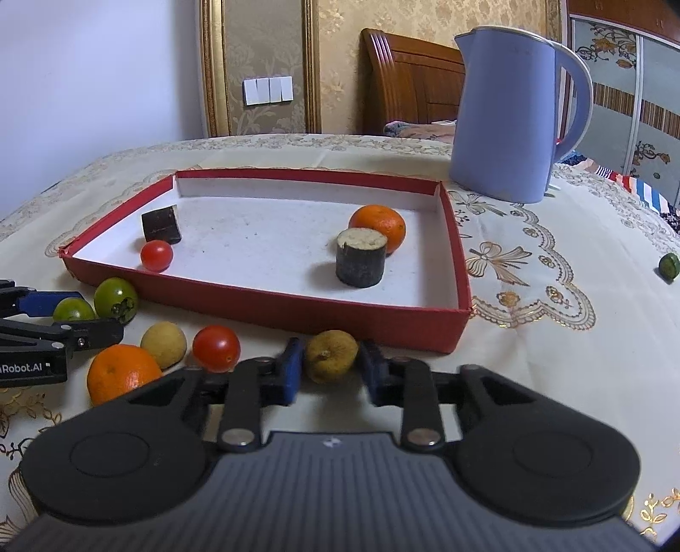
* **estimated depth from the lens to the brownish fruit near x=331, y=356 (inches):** 5.2
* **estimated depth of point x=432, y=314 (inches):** 6.1
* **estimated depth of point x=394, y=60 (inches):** 42.5
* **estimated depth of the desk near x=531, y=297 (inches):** 8.0
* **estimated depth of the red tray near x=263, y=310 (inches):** 7.0
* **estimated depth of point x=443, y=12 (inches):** 44.9
